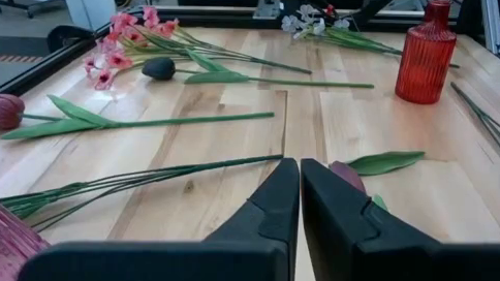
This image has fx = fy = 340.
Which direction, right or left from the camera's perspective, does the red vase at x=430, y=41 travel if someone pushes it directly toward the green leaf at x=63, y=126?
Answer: left
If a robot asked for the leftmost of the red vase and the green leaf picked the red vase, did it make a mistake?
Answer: yes
